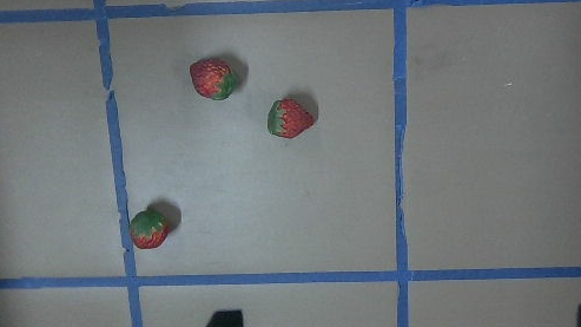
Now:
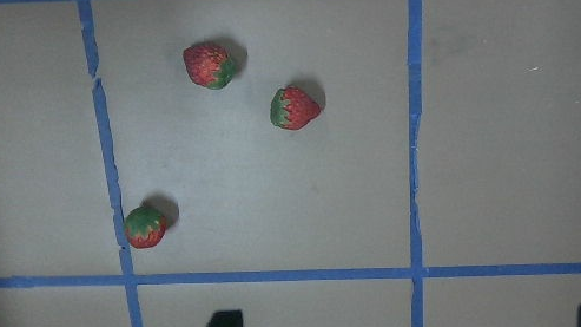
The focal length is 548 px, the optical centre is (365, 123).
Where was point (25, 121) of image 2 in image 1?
[42, 129]
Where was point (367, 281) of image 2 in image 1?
[356, 284]
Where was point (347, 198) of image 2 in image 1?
[337, 204]
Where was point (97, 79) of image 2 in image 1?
[110, 92]
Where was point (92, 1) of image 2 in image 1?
[109, 21]
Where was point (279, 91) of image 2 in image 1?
[276, 102]
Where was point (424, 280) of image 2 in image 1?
[409, 283]
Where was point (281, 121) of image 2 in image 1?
[277, 129]
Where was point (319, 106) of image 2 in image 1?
[313, 117]
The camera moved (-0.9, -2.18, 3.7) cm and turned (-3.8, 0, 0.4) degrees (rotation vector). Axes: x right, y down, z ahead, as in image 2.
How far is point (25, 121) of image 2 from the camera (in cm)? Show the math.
In image 1: (42, 129)
Lens distortion: small
Without the rotation = (42, 129) rotated by (3.8, 0, -0.4) degrees = (41, 95)
Parallax in y = 95 - 121 = -26 px
Pixels from centre = 95 - 123 = -28 px
Depth = (focal length · move down - pixels from centre · move ahead) / parallax = (548 · (-2.18) - (-28) · 3.7) / (-26) = (-1194.64 - (-103.6)) / (-26) = -1091.04 / (-26) = 42.0 cm
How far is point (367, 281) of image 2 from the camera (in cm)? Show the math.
In image 1: (356, 284)
Lens distortion: small
Without the rotation = (356, 284) rotated by (3.8, 0, -0.4) degrees = (357, 245)
Parallax in y = 245 - 281 = -36 px
Pixels from centre = 245 - 123 = 122 px
Depth = (focal length · move down - pixels from centre · move ahead) / parallax = (548 · (-2.18) - 122 · 3.7) / (-36) = (-1194.64 - 451.4) / (-36) = -1646.04 / (-36) = 45.7 cm
